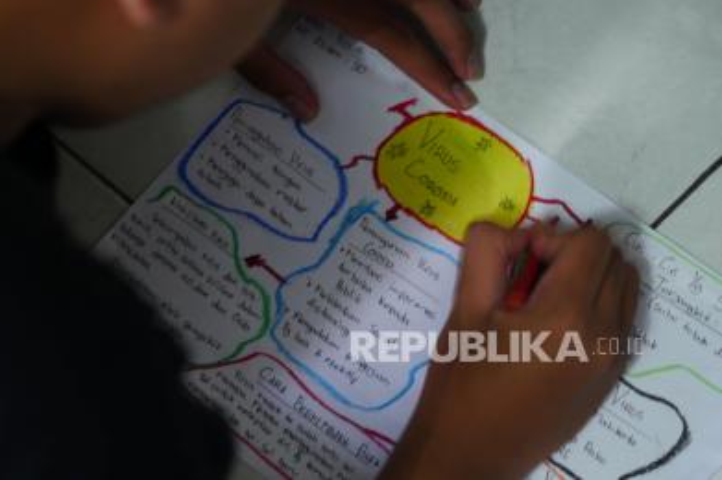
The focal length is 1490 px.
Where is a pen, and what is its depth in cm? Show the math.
Location: (523, 277)
Edge pixels: (508, 311), (554, 216)
Span in pixels = √((554 - 508)² + (311 - 216)²) = 106 px
Real span ≈ 5.2 cm
Distance from the camera = focal length · real span / span in pixels = 1490 · 5.2 / 106 = 73.1 cm
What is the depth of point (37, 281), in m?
0.567
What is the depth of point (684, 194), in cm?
75.5
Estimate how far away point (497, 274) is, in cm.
73.1
